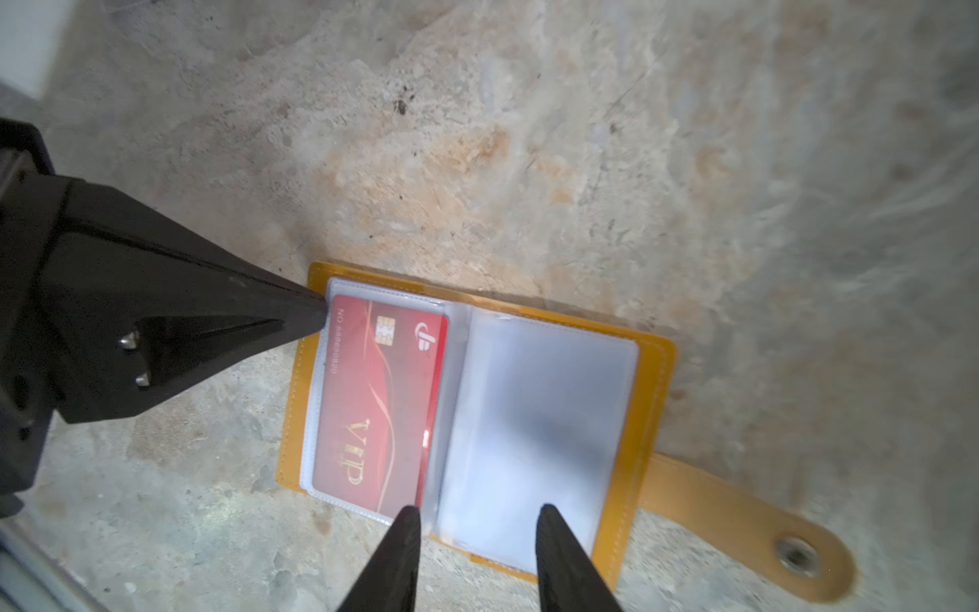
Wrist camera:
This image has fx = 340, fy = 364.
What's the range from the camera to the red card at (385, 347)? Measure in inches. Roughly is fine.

6 inches

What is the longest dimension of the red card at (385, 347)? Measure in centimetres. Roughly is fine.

9 centimetres

